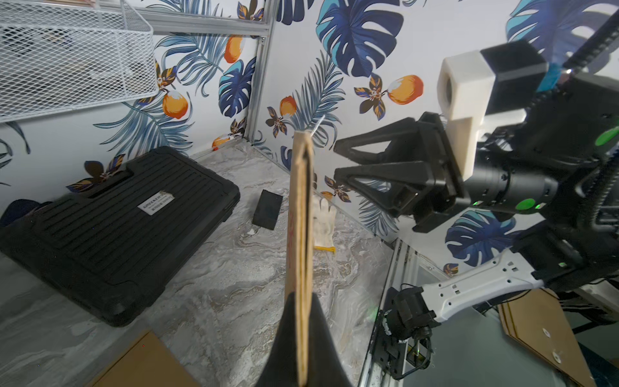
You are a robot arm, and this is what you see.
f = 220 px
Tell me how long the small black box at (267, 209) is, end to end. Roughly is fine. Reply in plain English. The longest visible dimension of the small black box at (267, 209) is 0.11 metres.
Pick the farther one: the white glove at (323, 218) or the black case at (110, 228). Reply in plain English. Depth comparison of the white glove at (323, 218) and the black case at (110, 228): the farther is the white glove.
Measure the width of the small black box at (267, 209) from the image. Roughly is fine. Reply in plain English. The real-world width of the small black box at (267, 209) is close to 0.07 metres.
